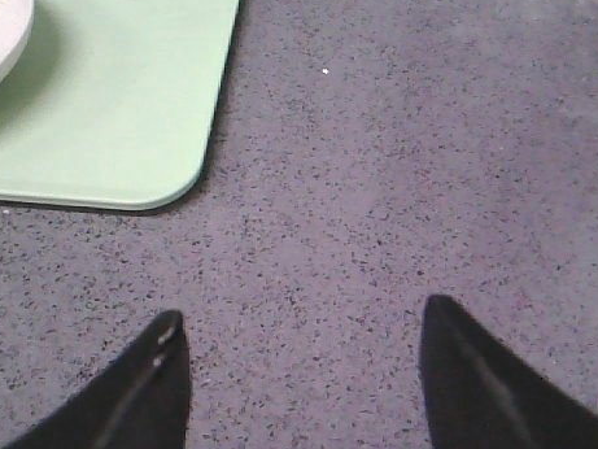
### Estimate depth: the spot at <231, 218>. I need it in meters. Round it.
That's 0.34 m.

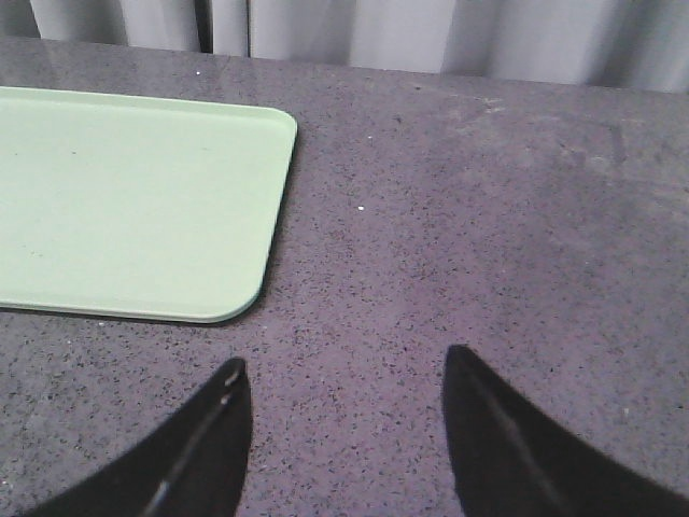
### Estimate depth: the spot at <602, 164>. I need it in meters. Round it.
That's 0.50 m.

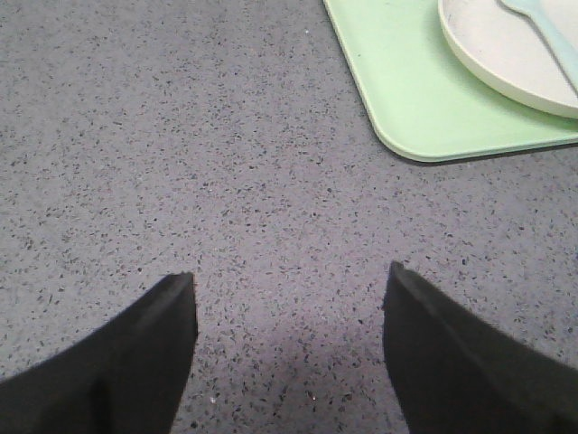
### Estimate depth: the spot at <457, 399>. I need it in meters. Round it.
That's 0.08 m.

